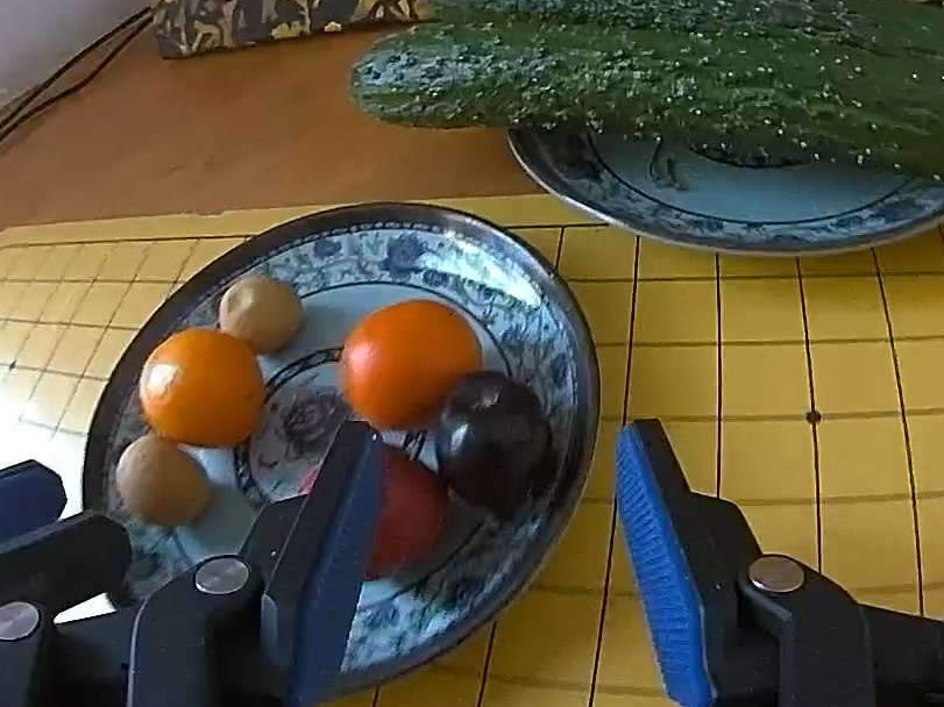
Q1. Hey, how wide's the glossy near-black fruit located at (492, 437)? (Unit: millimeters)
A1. 25 millimeters

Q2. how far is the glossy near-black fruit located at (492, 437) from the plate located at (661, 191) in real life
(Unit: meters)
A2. 0.103 meters

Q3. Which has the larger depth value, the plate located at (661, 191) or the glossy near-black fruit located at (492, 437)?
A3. the plate

